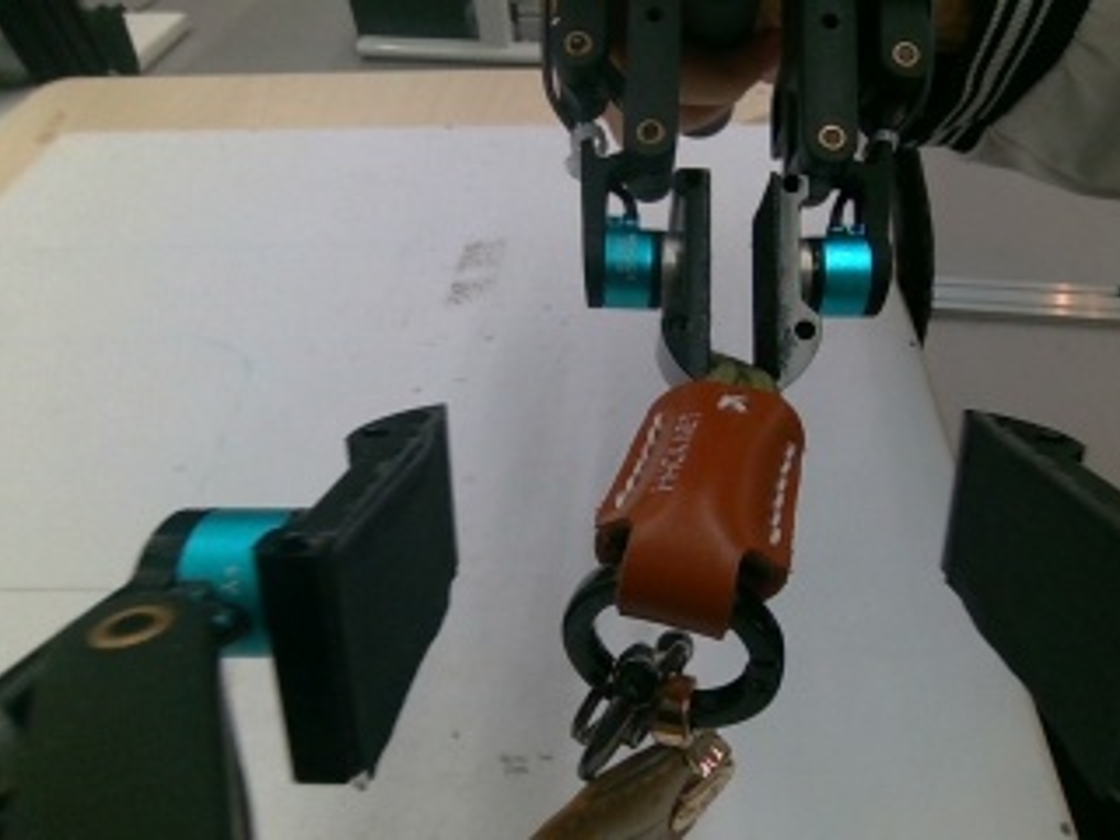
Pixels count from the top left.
**Question:** How broad is the brown leather strap at pixel (694, 516)?
**Answer:** around 0.024 m

**Question:** please estimate depth for the brown leather strap at pixel (694, 516)
**Answer:** around 0.091 m

